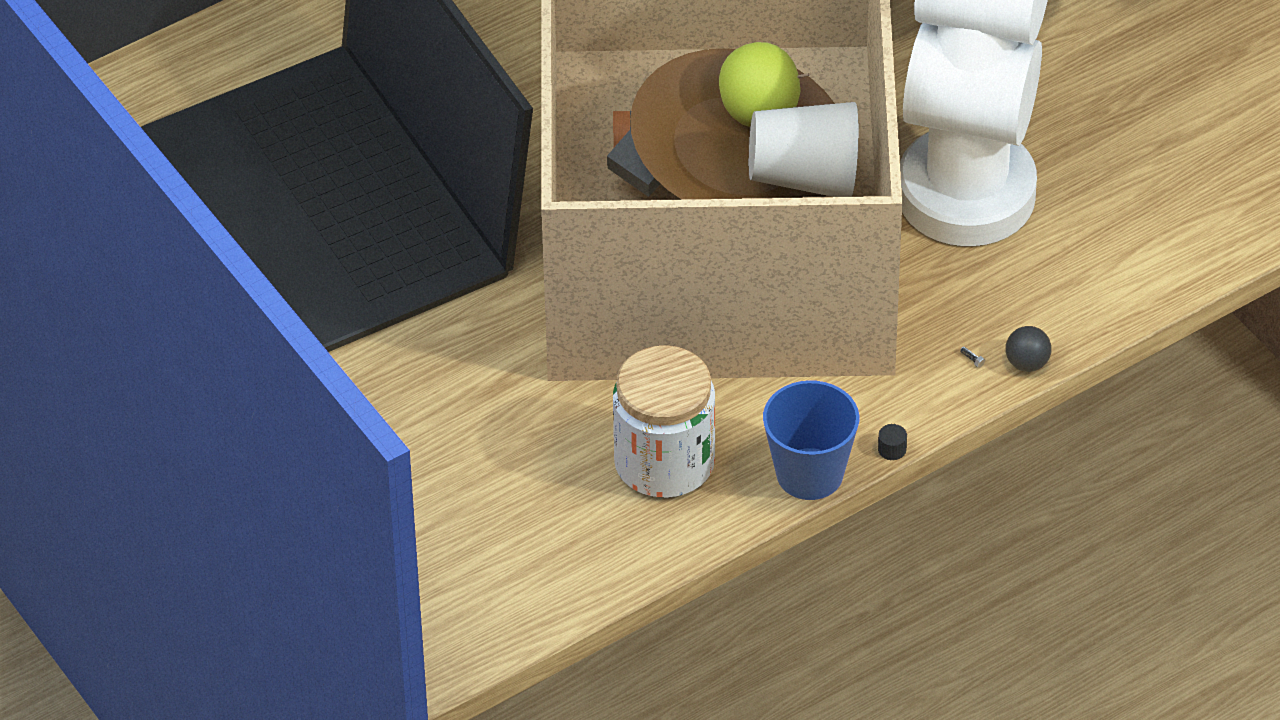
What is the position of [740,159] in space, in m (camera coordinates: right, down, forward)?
(0.088, -0.176, 4.619)

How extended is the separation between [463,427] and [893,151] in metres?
0.44

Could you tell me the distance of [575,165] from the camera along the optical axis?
15.443ft

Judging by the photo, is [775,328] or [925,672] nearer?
[775,328]

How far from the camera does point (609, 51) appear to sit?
15.744 feet

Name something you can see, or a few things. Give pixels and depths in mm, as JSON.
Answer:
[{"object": "cap", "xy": [892, 442], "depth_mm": 4472}, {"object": "ball", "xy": [1028, 348], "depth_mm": 4518}]

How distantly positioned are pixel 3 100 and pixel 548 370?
0.52m

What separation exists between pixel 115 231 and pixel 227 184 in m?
0.33

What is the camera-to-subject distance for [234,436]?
433.5 centimetres

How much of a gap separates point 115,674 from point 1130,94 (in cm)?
111.2

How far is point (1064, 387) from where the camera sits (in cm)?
454.7

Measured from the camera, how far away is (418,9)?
461.5cm

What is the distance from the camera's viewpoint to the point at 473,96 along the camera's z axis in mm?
4564

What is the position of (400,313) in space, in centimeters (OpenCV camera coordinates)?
(-20.8, -4.0, 458.4)

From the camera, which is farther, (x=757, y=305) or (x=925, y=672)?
(x=925, y=672)

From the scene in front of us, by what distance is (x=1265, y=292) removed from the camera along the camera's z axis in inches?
182.61

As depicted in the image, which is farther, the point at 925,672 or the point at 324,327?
the point at 925,672

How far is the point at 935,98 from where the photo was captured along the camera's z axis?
4.53 meters
